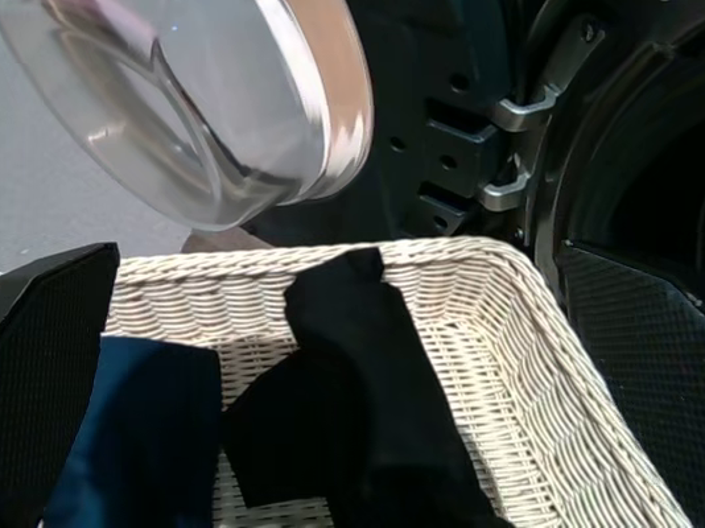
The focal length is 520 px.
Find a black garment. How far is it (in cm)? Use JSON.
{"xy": [347, 423], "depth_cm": 28.1}
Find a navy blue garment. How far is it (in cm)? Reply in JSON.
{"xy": [143, 461], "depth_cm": 25.8}
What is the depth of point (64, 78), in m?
0.372
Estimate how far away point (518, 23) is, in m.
0.242
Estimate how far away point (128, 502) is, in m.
0.244
